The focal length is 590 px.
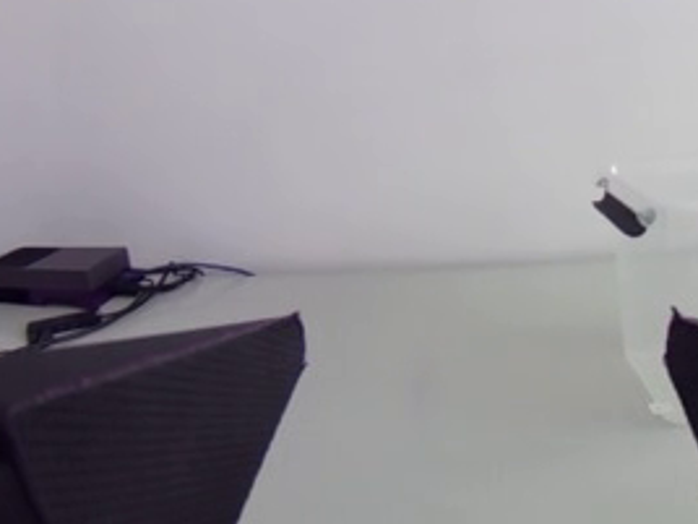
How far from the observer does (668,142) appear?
2.300 feet

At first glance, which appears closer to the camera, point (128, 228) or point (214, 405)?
point (214, 405)

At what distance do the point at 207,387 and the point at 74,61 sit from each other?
0.947 metres

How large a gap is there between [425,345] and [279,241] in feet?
1.116

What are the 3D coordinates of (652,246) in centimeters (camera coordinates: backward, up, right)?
(-35.4, 0.7, 19.9)

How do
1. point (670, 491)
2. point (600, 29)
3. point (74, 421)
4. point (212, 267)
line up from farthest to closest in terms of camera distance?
point (212, 267)
point (600, 29)
point (670, 491)
point (74, 421)

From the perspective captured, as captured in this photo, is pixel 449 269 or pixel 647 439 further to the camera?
pixel 449 269

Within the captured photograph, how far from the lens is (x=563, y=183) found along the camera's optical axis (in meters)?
0.751

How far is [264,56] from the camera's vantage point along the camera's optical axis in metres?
0.784

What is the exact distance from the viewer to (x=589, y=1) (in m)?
0.666

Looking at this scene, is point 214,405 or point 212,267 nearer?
point 214,405

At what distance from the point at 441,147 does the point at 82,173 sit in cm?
59.0

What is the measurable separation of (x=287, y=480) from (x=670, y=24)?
0.706 m

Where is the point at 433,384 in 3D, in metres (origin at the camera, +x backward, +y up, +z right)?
(-0.519, -0.111, 0.072)

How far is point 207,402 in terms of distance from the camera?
0.079 meters

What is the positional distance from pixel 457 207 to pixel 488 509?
1.647 feet

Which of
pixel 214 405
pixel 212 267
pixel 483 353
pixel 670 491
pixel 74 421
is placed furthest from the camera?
pixel 212 267

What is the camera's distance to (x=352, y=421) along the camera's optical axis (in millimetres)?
482

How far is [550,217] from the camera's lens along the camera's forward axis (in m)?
0.769

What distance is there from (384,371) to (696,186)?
0.342m

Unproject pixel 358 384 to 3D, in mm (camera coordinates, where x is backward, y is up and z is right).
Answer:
(-538, -113, 6)

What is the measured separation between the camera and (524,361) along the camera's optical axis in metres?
0.535

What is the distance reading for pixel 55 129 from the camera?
0.897 metres
